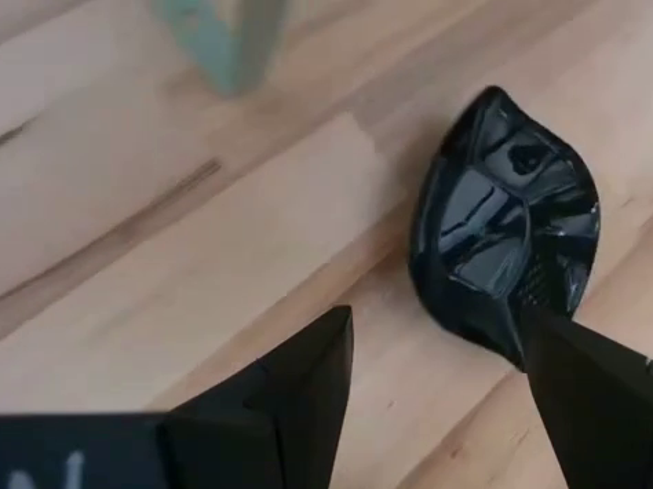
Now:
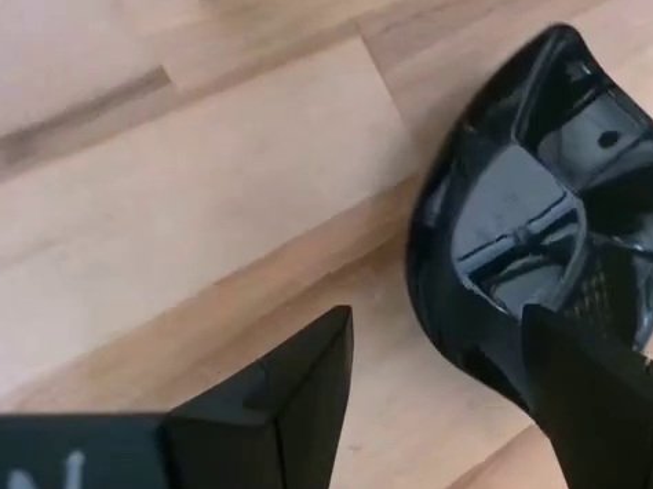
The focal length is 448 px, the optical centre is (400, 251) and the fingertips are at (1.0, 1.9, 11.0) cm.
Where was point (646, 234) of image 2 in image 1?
[567, 226]
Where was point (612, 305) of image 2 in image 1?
[548, 281]
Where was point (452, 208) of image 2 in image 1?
[436, 219]
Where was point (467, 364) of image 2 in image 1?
[461, 330]
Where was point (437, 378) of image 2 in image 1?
[438, 346]
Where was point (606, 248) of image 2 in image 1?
[541, 237]
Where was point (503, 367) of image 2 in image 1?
[485, 329]
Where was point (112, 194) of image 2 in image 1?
[194, 252]
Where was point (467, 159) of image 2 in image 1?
[442, 180]
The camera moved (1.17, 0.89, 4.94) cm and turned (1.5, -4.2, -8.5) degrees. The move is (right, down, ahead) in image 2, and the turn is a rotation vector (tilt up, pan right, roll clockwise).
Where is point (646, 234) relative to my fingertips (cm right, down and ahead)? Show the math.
Match in image 1: (567, 226)
Lens distortion: small
Without the rotation = (567, 226) rotated by (-1.5, 4.2, 8.5) degrees = (606, 265)
Shift in x = 606 − 646 = -40 px
Pixels from centre = 606 − 400 = 206 px
Depth = (focal length × move right − pixels from centre × move ahead) / shift = (448 × 1.17 − 206 × 4.94) / (-40) = (524.16 − 1017.64) / (-40) = -493.48 / (-40) = 12.3 cm
Right of the camera = (x − centre x) × depth / focal length = (646 − 400) × 12.3 / 448 = 6.8 cm
Down from the camera = (y − centre y) × depth / focal length = (234 − 251) × 12.3 / 448 = -0.5 cm
Offset = (right, down, depth) − fingertips = (6.8, -0.5, 12.3) − (1.0, 1.9, 11.0) = (5.8, -2.4, 1.3) cm
If I closed now, would that point be between the fingertips? no
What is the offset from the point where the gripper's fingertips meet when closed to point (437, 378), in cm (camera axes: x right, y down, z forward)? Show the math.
Match in image 1: (438, 346)
Lens distortion: small
Without the rotation = (438, 346) rotated by (-1.5, 4.2, 8.5) degrees = (456, 366)
Shift in x = 456 − 437 = 19 px
Pixels from centre = 456 − 400 = 56 px
Depth = (focal length × move right − pixels from centre × move ahead) / shift = (448 × 1.17 − 56 × 4.94) / 19 = (524.16 − 276.64) / 19 = 247.52 / 19 = 13.0 cm
Right of the camera = (x − centre x) × depth / focal length = (437 − 400) × 13.0 / 448 = 1.1 cm
Down from the camera = (y − centre y) × depth / focal length = (378 − 251) × 13.0 / 448 = 3.7 cm
Offset = (right, down, depth) − fingertips = (1.1, 3.7, 13.0) − (1.0, 1.9, 11.0) = (0.1, 1.8, 2.0) cm
If I closed now, would that point be between the fingertips? no
